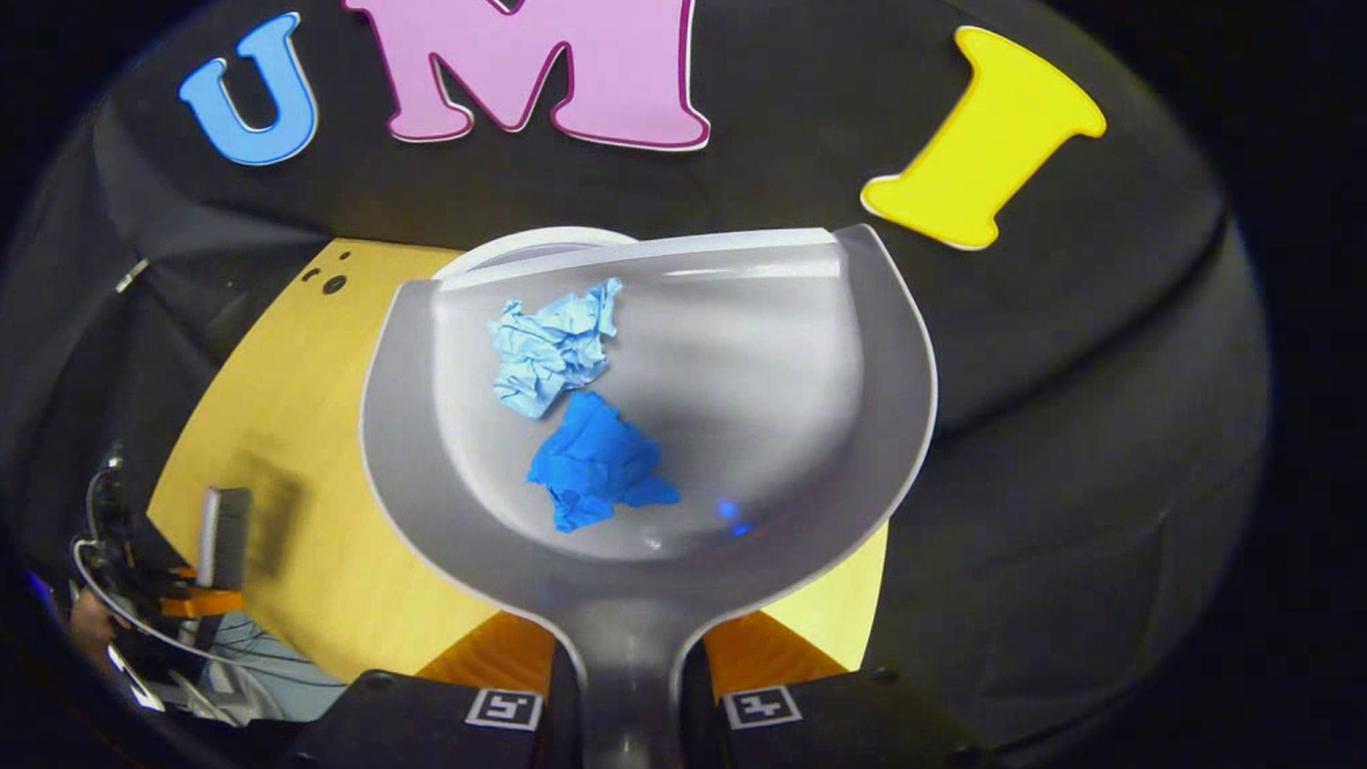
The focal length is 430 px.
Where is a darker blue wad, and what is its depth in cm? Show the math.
Location: (599, 463)
Edges: (539, 485), (647, 437)
Apparent size = √((647 − 539)² + (485 − 437)²) = 118 px
Actual size ≈ 4.6 cm
Distance = focal length × actual size ÷ apparent size = 430 × 4.6 ÷ 118 = 16.8 cm
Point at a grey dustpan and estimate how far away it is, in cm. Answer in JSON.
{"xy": [781, 385], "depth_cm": 15.7}
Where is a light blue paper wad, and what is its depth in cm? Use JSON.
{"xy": [554, 344], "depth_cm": 17.0}
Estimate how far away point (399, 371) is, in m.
0.16
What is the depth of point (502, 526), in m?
0.15
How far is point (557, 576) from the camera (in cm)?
13.2
